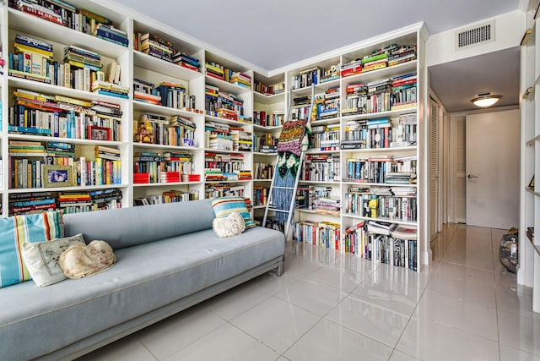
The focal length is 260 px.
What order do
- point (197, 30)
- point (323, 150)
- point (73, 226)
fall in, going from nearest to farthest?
point (73, 226) < point (197, 30) < point (323, 150)

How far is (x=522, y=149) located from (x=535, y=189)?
83 cm

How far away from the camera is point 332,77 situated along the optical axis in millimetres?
3455

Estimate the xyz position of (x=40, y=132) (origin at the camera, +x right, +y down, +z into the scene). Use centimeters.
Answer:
(-184, -39, 210)

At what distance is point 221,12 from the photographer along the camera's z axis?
8.18ft

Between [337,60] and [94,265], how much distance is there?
3427 millimetres

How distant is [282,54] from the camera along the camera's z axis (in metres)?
3.43

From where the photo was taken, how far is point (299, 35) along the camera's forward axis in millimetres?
2914

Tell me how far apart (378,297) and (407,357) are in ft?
2.35

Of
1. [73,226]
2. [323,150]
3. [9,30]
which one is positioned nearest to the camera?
[73,226]

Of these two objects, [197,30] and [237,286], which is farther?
[197,30]

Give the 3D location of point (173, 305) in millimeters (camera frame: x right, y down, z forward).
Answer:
(-628, 812, 1693)

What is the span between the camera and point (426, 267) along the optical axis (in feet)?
9.31

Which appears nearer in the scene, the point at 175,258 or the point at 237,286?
the point at 175,258

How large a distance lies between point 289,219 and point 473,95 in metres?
3.47

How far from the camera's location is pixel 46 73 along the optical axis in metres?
2.14

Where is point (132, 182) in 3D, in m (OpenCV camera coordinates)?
(-1.36, 0.02, 2.57)

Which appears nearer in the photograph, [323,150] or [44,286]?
[44,286]

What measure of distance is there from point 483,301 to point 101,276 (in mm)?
2761

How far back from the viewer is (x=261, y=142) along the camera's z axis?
417 cm

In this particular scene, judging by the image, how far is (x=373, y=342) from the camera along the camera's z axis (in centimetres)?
159

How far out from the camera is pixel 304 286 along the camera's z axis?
7.71 ft

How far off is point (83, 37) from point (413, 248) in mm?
3757
